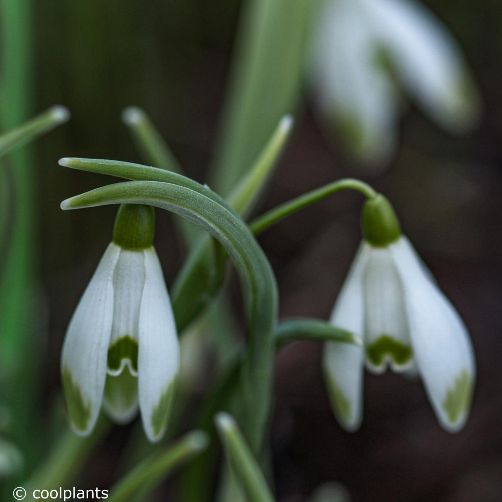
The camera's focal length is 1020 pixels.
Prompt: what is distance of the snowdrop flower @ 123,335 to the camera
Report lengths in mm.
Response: 121 millimeters.

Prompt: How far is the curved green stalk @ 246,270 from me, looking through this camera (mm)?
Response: 127 millimeters.

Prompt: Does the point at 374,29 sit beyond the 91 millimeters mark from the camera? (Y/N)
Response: Y.

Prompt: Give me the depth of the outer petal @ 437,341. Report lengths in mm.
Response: 131 millimeters.

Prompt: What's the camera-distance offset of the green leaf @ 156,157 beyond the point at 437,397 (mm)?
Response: 24 millimeters.

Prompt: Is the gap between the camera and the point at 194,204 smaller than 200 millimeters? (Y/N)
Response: Y.

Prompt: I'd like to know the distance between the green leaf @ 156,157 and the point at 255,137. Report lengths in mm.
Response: 43 millimeters.

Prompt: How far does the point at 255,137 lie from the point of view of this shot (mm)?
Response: 196 millimeters.

